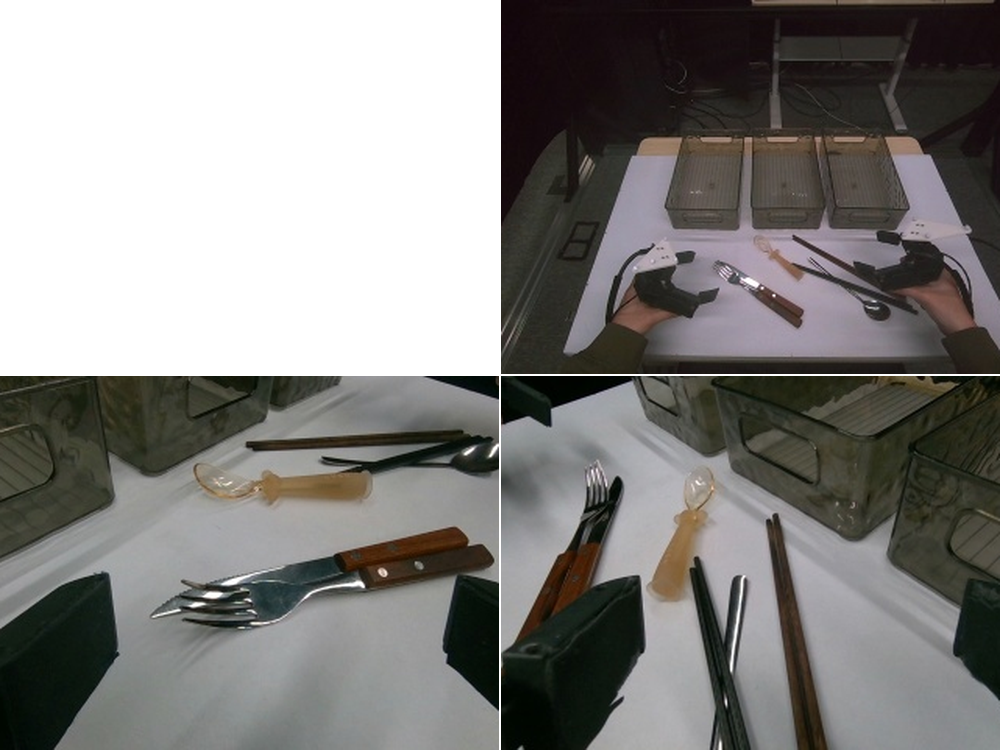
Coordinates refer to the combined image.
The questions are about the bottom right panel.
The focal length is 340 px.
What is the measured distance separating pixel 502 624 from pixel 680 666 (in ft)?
0.430

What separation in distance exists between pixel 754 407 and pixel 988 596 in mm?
203

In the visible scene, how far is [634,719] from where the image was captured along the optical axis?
0.168 metres

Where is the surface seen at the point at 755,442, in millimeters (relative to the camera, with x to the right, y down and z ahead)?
(4, -93, 262)

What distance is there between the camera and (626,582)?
0.270ft

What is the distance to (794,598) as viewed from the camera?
200 mm

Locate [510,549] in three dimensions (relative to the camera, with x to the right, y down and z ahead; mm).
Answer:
(-194, -11, 281)

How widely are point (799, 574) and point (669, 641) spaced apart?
8.8cm

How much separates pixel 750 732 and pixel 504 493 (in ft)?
1.136

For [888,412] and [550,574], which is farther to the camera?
[888,412]

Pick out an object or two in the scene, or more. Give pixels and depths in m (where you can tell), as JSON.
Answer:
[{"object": "black chopsticks", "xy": [717, 663], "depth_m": 0.178}, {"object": "clear bins", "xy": [839, 447]}, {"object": "brown chopsticks", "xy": [791, 633], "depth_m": 0.185}]

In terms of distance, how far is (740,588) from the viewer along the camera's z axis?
212mm

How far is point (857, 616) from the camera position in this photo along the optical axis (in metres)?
0.187

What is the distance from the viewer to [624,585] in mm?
80

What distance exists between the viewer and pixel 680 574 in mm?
222

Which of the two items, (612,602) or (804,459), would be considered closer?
(612,602)

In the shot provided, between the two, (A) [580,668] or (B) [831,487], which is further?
(B) [831,487]

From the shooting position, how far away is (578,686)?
62 mm
